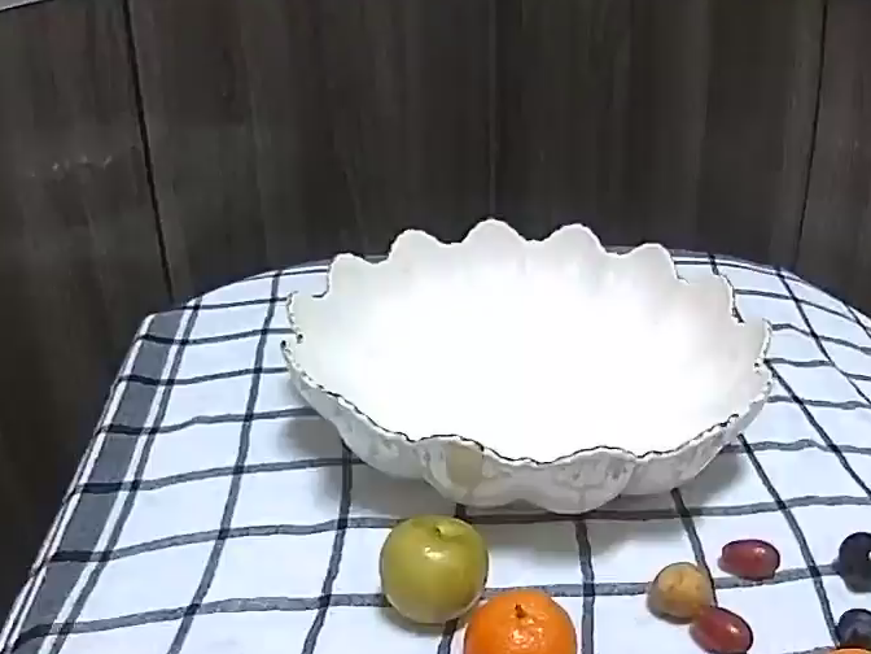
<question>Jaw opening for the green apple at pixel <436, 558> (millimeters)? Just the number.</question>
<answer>46</answer>
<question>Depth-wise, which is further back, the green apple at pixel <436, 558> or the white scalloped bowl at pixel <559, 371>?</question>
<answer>white scalloped bowl</answer>
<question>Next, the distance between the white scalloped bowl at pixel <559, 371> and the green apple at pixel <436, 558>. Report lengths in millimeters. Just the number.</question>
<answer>229</answer>
